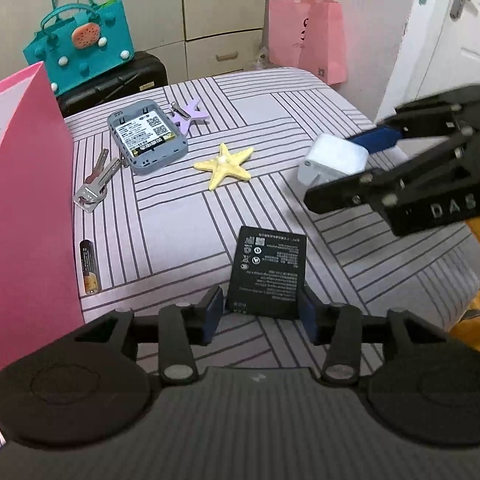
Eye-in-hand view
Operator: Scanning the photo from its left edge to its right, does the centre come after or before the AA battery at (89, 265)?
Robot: after
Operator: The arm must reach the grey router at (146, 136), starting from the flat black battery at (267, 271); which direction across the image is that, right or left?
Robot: left
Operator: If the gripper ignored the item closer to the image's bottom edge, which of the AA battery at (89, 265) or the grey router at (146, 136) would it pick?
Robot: the grey router
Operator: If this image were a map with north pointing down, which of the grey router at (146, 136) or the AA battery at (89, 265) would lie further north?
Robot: the AA battery
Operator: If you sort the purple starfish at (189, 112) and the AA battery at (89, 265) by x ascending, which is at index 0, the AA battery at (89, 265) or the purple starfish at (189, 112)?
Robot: the AA battery
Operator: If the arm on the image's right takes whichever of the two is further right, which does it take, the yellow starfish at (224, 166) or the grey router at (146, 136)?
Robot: the yellow starfish
